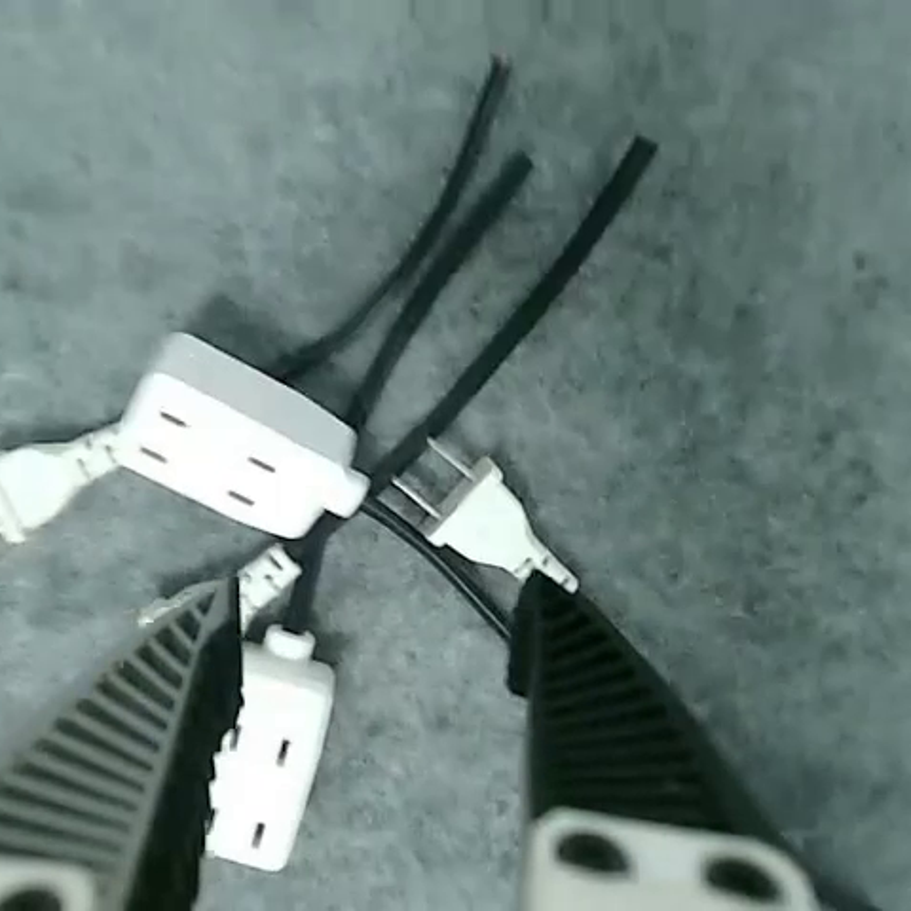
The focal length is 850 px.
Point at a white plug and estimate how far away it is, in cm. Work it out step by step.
Pixel: (266, 767)
Edge pixels: (240, 862), (299, 636)
Span in pixels = √((299 − 240)² + (862 − 636)²) = 234 px
Actual span ≈ 5.6 cm
Depth = focal length × actual span ÷ span in pixels = 850 × 5.6 ÷ 234 = 20.3 cm
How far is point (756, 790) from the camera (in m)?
0.22
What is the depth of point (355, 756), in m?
0.23
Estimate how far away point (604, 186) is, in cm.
21.4
